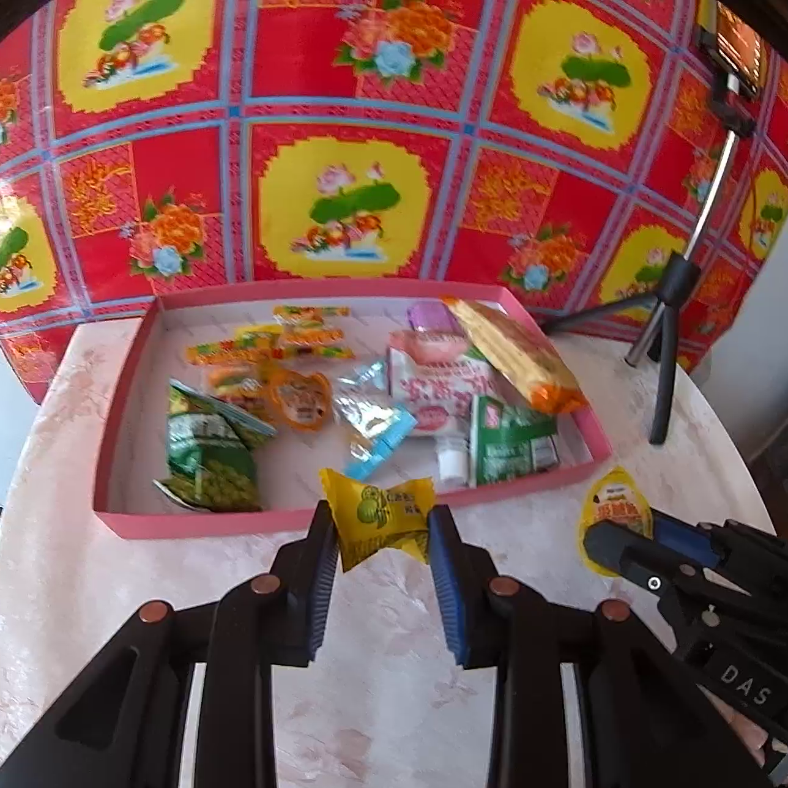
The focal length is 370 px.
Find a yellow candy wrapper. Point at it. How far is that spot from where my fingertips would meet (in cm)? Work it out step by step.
Where the fingertips would meet: pixel (378, 513), depth ≈ 13.1 cm
Yellow candy wrapper: pixel (380, 514), depth ≈ 10.8 cm
Forward = object depth − fingertip depth = 10.8 − 13.1 = -2.3 cm
Right of the fingertips ≈ 0.1 cm
Down from the fingertips ≈ -0.6 cm
Distance = √(forward² + right² + down²) = √((-2.3)² + 0.1² + (-0.6)²) = 2.4 cm
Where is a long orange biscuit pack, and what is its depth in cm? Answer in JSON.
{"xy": [518, 355], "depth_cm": 18.7}
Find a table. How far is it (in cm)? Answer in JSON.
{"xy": [396, 642], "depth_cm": 14.5}
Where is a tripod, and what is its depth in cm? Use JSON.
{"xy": [665, 342], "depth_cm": 23.3}
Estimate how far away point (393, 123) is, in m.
0.176
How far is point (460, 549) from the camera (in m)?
0.092
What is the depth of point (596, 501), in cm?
13.8
